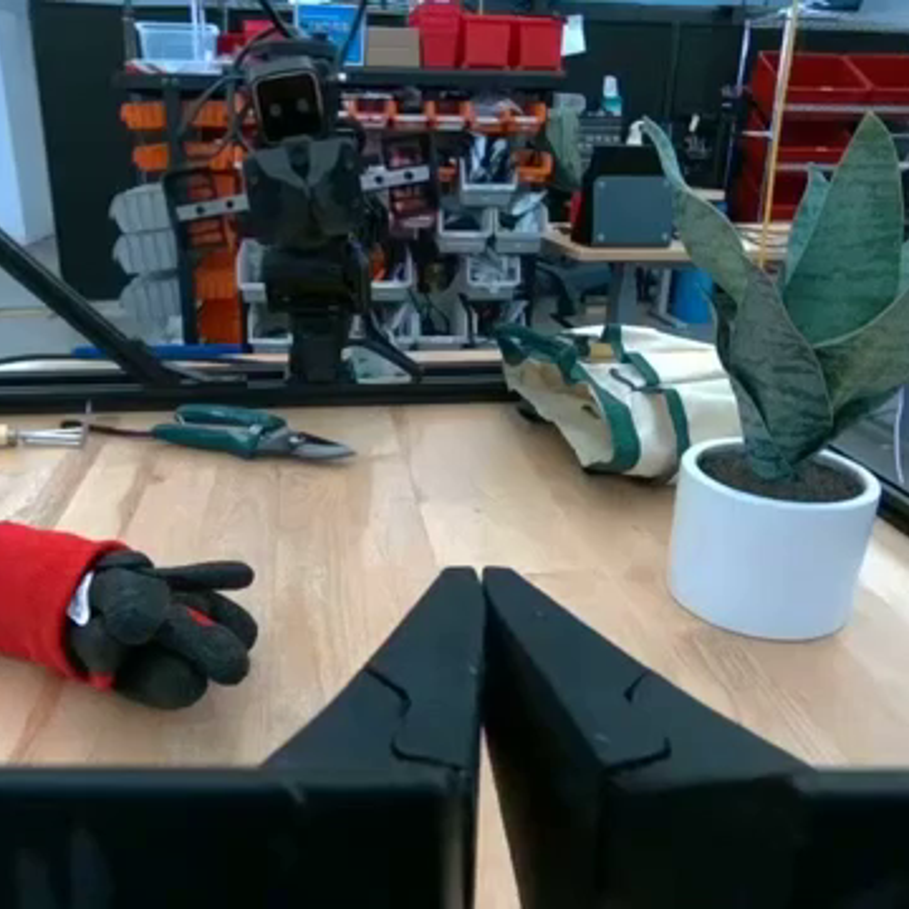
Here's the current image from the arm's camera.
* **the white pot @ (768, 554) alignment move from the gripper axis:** Right 172 millimetres, then down 125 millimetres
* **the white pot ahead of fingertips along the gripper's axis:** 257 millimetres
